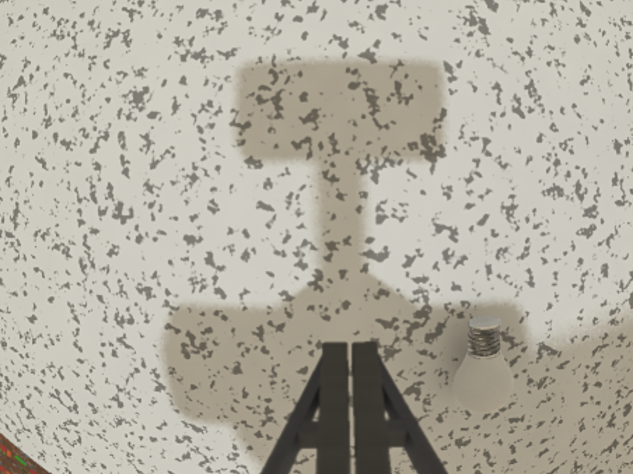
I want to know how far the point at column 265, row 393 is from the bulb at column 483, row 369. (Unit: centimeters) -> 9.6
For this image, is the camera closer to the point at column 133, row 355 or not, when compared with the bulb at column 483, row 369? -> no
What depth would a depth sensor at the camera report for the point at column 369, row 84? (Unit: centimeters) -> 15.0
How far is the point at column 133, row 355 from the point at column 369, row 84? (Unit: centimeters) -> 16.2
